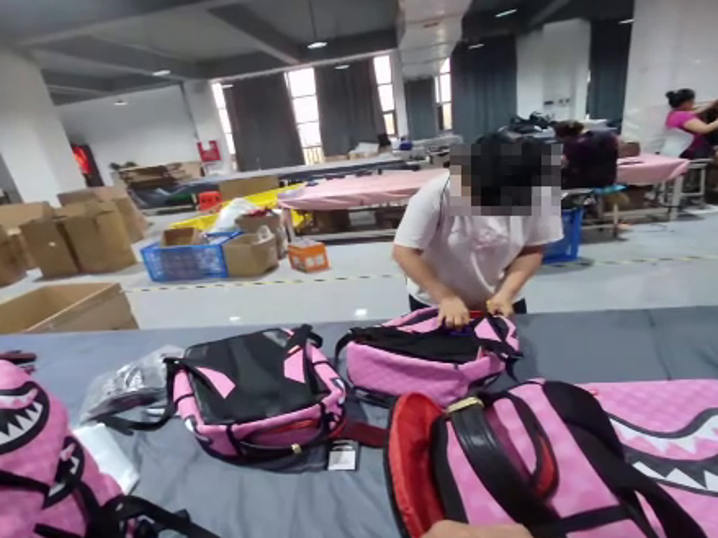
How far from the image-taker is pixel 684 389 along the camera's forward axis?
3.025 feet

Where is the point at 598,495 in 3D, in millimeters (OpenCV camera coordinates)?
(158, 203, 358)

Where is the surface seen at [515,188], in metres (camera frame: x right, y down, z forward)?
(0.332, -0.231, 1.204)

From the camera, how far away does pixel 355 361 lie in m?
1.21

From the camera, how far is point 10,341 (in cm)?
175.6

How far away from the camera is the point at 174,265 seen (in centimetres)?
467.3

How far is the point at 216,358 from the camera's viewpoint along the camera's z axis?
4.041ft

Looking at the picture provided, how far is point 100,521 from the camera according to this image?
676 millimetres

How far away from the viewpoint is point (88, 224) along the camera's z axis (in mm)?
4957

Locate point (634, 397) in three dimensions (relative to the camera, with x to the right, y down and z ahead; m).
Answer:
(0.459, 0.292, 0.926)

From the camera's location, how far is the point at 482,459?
0.38 meters

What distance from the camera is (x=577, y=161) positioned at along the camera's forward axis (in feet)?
16.03
